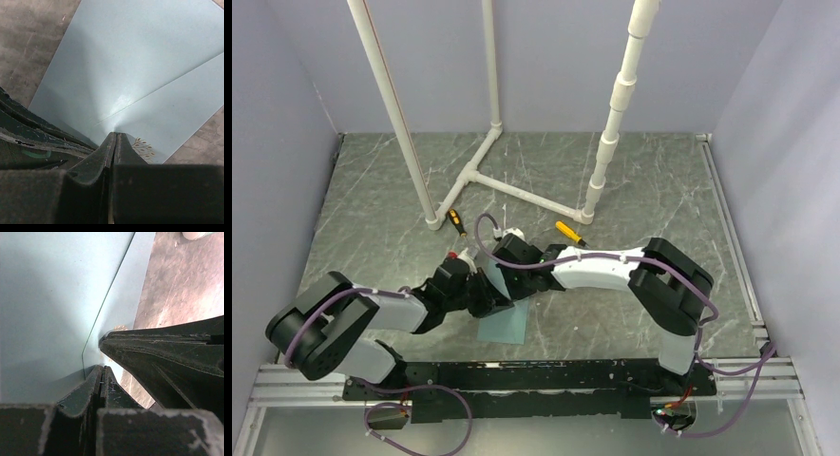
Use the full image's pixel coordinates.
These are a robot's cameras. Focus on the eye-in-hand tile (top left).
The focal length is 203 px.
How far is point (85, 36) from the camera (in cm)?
13.1
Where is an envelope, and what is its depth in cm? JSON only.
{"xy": [148, 56], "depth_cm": 12.8}
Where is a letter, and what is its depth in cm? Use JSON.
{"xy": [142, 148], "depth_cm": 15.4}
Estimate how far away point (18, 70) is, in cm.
15.2
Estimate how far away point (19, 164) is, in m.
0.114
